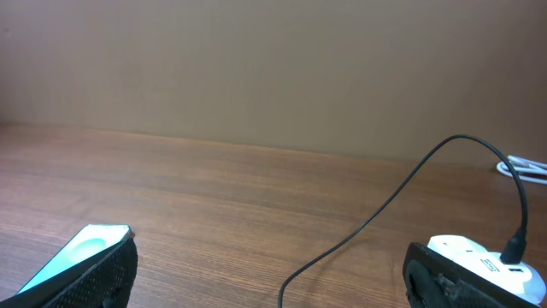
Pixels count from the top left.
**camera to the spot at pixel (x=275, y=247) distance pls
Give it in inches.**
14.1 inches

**Which is the more distant of the spot at pixel (x=432, y=232) and the spot at pixel (x=121, y=62)?**
The spot at pixel (x=121, y=62)

**Is distance camera to the spot at pixel (x=354, y=255) smaller than 30 inches?**
Yes

